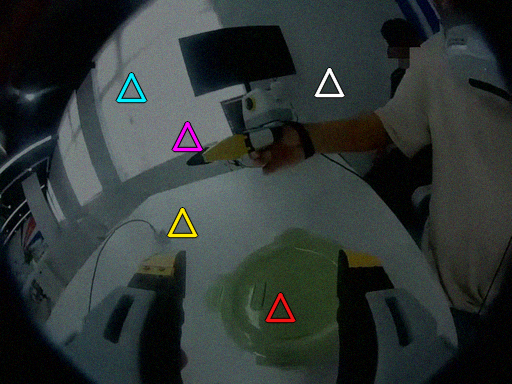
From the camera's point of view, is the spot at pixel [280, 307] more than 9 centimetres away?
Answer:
yes
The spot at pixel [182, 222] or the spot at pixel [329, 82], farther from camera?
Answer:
the spot at pixel [329, 82]
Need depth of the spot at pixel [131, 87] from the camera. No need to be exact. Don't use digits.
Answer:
one hundred ten centimetres
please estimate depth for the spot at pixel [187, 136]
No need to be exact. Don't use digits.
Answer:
one hundred twenty-nine centimetres
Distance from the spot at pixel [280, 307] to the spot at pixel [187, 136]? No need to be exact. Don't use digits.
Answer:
one hundred forty-two centimetres
